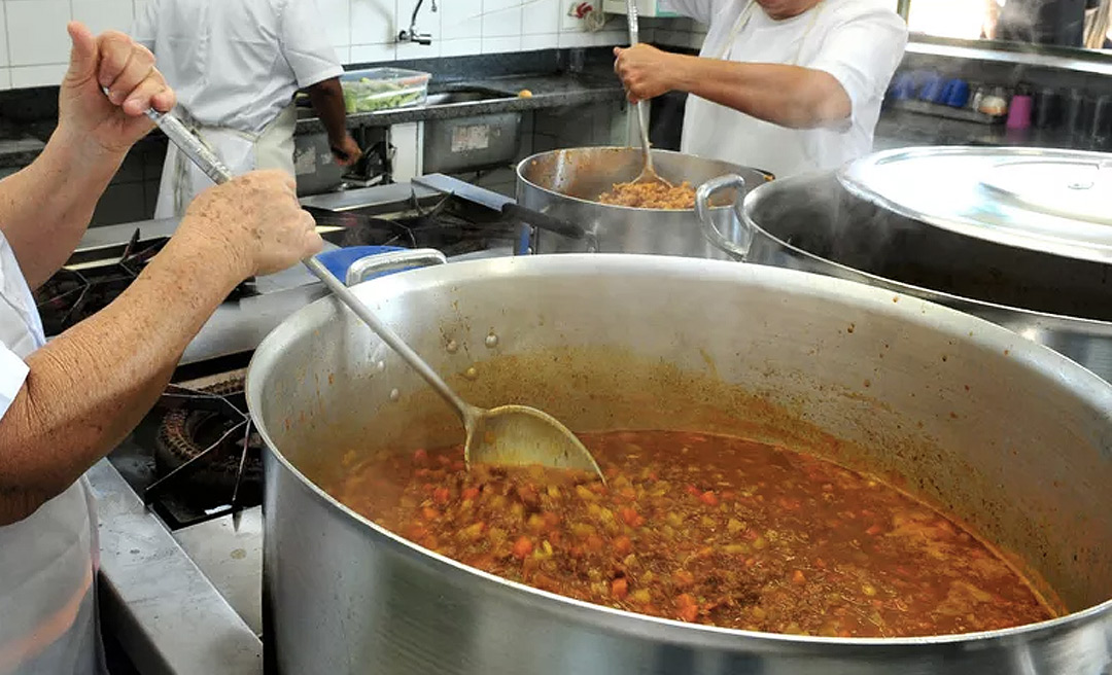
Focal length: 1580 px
For this image, determine the depth of the ladle handle near <311, 261>.
(A) 33 cm
(B) 69 cm
(C) 307 cm
(D) 145 cm
(D)

For this image, determine the depth of the plastic storage container near <384, 89>.
(A) 383 cm
(B) 1411 cm
(C) 735 cm
(A)

Quick check: how far is the plastic storage container near <384, 89> from the ladle handle near <311, 261>?
(A) 244 cm
(B) 130 cm
(C) 458 cm
(A)

